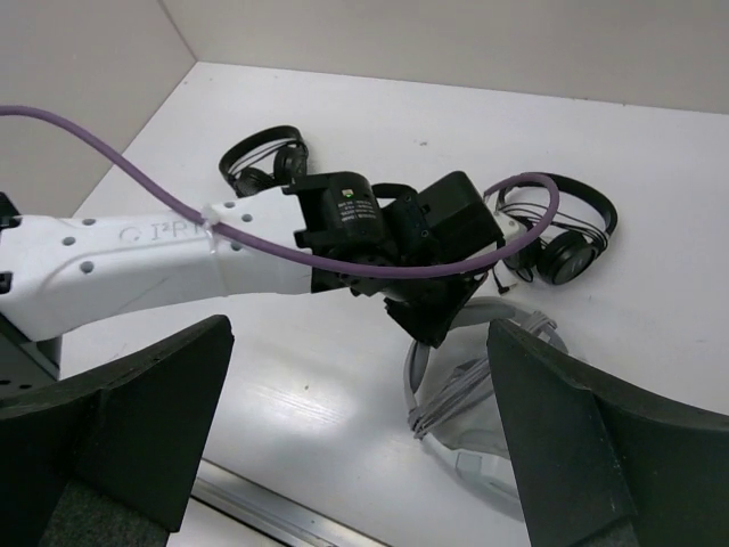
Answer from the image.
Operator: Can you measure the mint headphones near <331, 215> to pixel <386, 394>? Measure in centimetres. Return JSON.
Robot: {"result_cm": null}
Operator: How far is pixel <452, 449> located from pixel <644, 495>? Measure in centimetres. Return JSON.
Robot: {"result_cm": 42.8}
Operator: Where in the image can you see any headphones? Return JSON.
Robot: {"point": [566, 258]}
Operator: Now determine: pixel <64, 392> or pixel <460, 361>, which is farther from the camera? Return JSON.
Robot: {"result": "pixel <460, 361>"}
